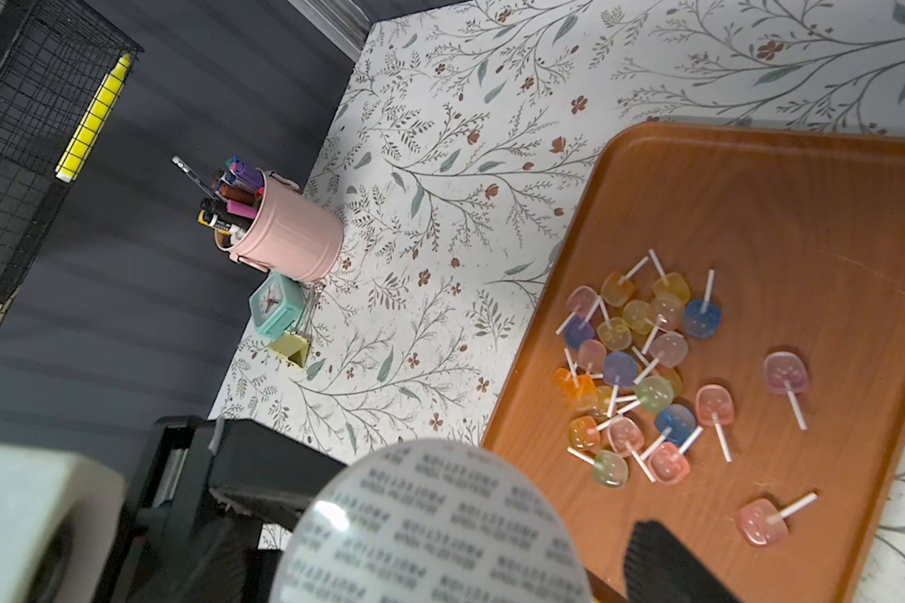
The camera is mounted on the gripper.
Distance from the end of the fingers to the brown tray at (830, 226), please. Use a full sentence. The distance from the fingertips to the brown tray is 0.320m.
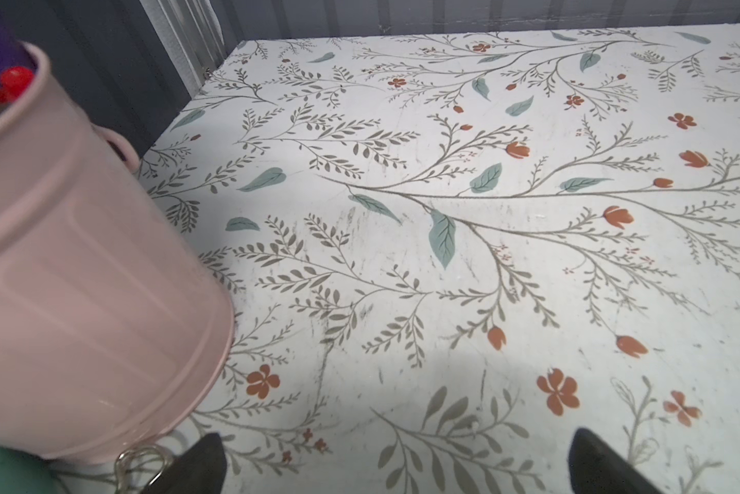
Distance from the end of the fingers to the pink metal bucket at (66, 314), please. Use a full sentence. The distance from the fingertips to the pink metal bucket is 0.107m.
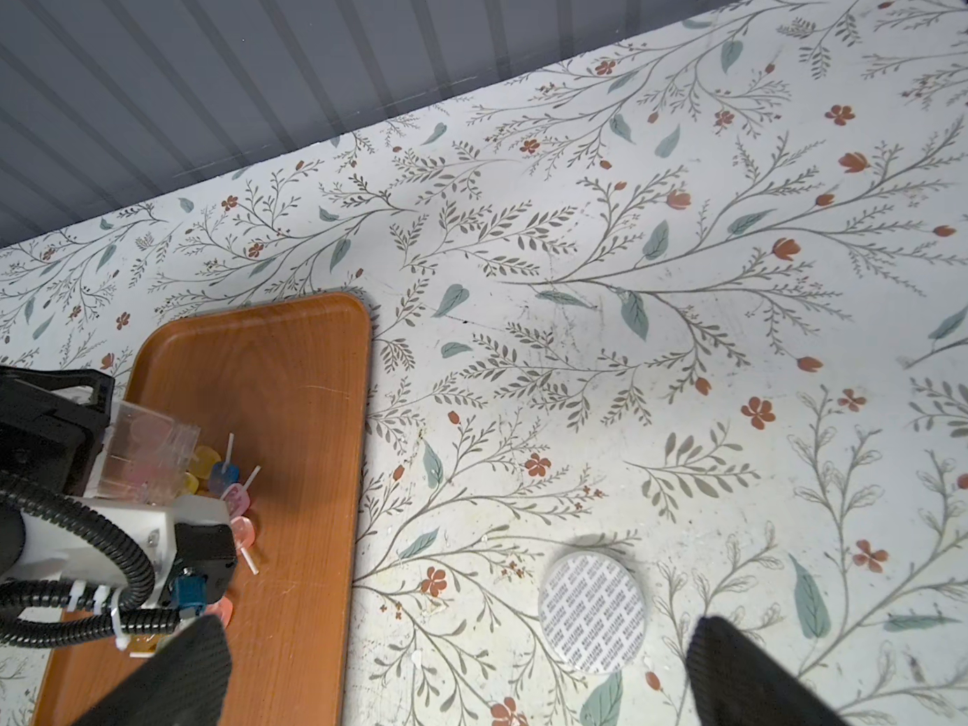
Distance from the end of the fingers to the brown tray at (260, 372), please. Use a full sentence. The distance from the fingertips to the brown tray is 0.322m.
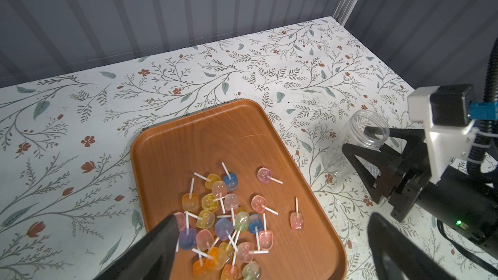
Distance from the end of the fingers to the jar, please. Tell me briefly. The distance from the fingertips to the jar is 0.291m.
